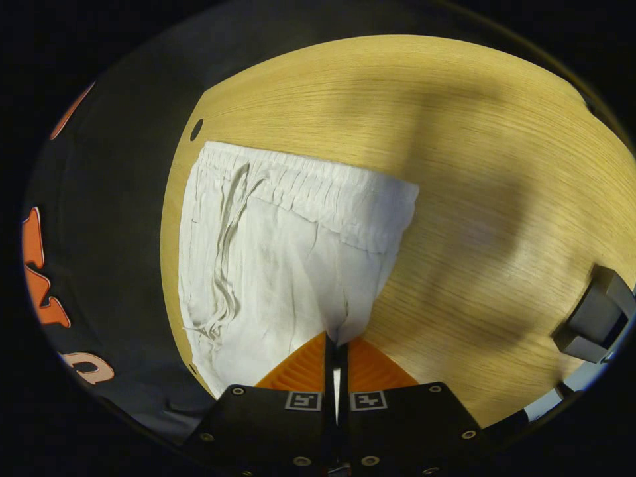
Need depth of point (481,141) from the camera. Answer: Around 7.9 cm.
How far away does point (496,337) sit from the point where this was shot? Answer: Around 7.4 cm.
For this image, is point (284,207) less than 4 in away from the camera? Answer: No.
